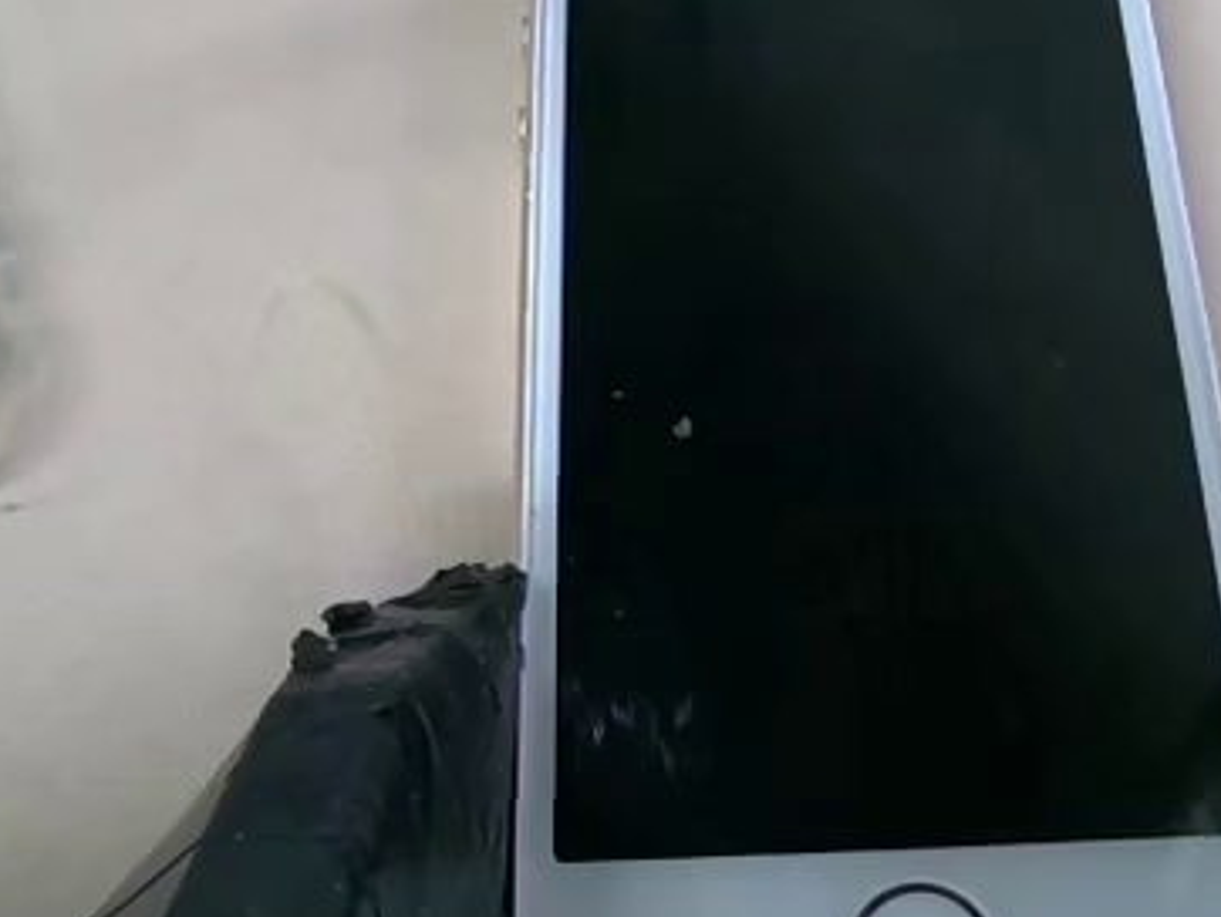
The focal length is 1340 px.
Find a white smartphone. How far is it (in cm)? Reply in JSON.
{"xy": [902, 783], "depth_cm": 9.7}
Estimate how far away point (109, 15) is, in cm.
12.7
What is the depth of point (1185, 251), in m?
0.115
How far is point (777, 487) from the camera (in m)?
0.105
